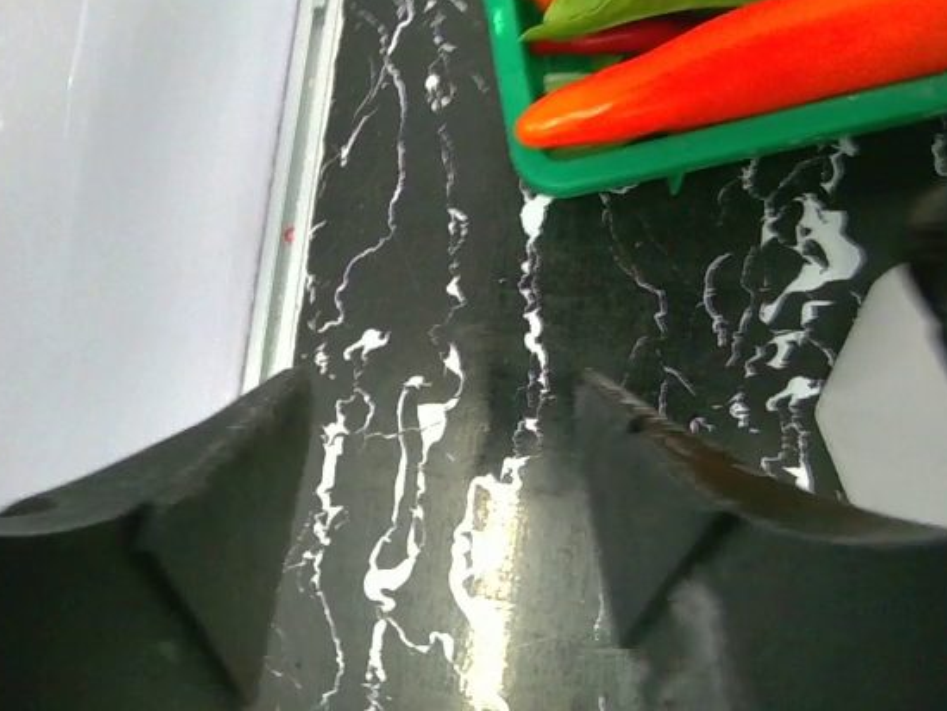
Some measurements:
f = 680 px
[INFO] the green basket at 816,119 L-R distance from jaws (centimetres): right by 13.1
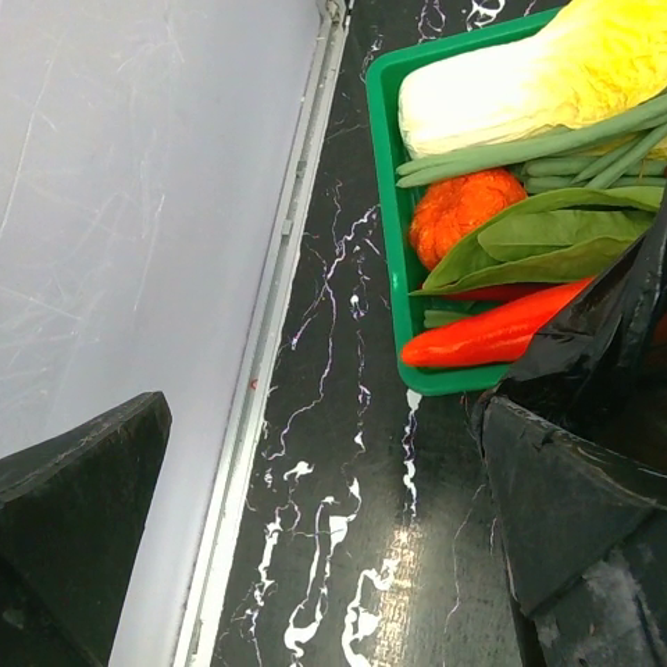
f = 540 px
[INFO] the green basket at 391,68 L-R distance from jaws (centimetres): right by 4.5
